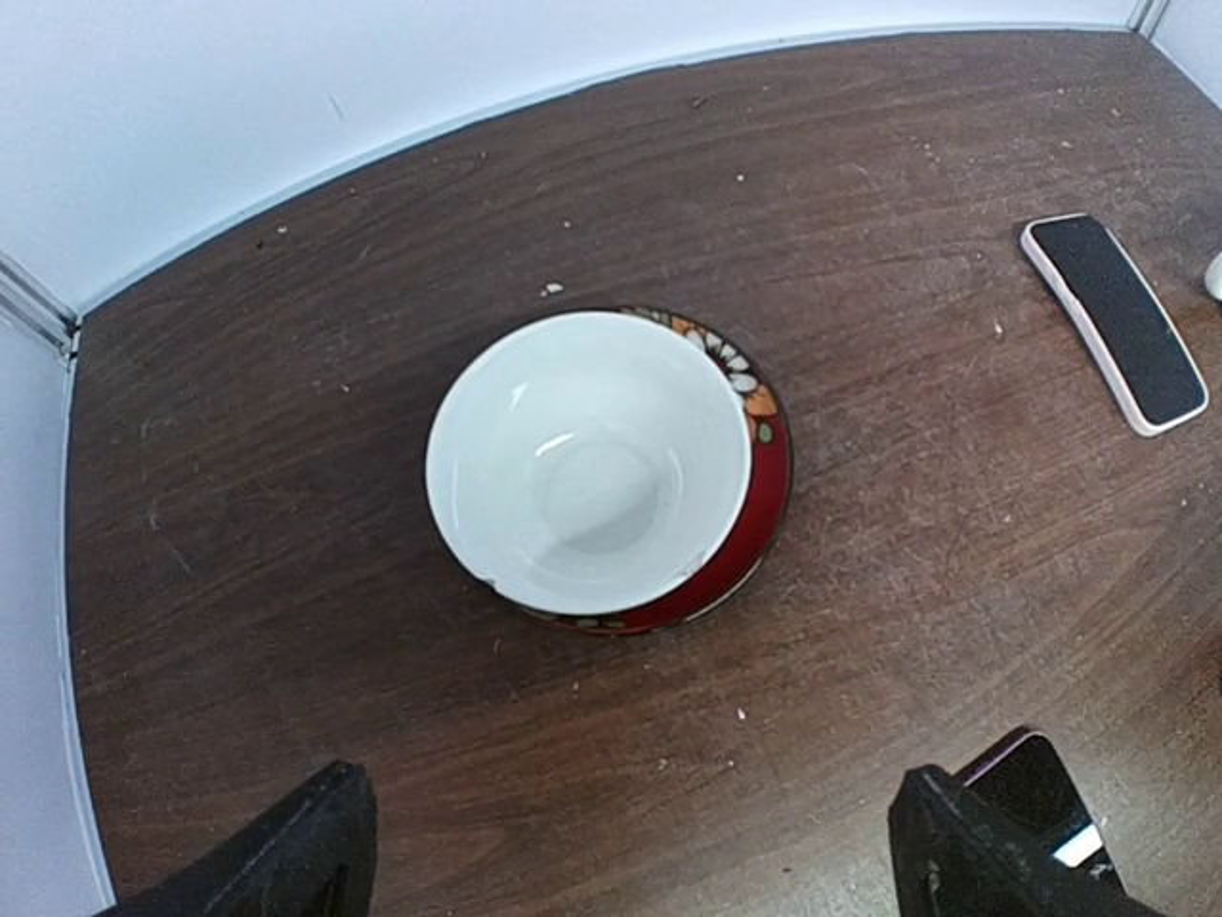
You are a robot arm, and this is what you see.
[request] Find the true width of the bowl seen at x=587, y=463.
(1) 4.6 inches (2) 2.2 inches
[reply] 1
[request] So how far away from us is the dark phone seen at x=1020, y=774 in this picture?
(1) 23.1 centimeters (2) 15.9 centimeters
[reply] 1
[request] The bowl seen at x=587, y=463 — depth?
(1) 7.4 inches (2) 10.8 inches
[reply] 2
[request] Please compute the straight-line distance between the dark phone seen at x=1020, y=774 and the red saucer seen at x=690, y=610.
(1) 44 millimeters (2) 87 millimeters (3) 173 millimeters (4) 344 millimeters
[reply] 3
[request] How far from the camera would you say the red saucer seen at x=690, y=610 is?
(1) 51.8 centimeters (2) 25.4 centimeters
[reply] 2
